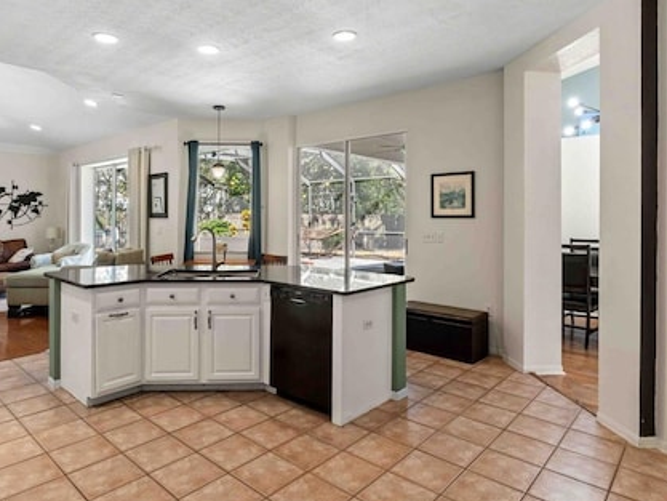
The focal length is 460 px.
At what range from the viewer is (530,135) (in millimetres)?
3858

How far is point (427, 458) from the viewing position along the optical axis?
2.60 m

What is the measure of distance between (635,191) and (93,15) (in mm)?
3555

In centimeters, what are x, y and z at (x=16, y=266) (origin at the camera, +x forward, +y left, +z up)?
(801, 578, -28)

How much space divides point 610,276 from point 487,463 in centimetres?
139

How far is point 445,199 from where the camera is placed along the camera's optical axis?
464 centimetres

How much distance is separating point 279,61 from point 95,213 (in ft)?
21.8

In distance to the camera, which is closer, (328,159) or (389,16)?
(389,16)

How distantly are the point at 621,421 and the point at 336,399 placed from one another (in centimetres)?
171

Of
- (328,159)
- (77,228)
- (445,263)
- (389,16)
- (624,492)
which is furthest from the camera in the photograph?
(77,228)

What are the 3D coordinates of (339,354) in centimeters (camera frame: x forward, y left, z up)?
(294, -3, -65)

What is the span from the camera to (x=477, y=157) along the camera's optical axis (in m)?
4.40

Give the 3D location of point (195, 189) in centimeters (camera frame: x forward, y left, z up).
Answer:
(607, 188, 84)

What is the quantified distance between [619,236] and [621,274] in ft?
0.76

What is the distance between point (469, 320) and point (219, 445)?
2.46 metres

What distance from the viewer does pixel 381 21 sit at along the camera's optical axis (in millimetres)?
3070

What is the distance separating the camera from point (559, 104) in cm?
387

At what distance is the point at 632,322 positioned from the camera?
2.83m

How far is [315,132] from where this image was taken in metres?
5.72

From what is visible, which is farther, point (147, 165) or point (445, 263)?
point (147, 165)

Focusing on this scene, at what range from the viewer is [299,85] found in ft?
15.0

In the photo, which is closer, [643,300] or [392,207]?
[643,300]

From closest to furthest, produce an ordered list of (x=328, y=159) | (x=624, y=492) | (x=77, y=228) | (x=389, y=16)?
(x=624, y=492) → (x=389, y=16) → (x=328, y=159) → (x=77, y=228)
